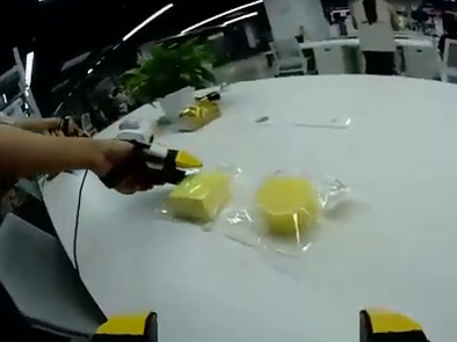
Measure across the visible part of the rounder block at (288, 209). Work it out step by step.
Actual size ≈ 8.2 cm
Edges: (288, 176), (288, 237)
Size in the image = 237 − 176 = 61 px
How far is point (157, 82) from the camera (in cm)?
77.8
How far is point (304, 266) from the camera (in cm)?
26.7
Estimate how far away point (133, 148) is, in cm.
39.4
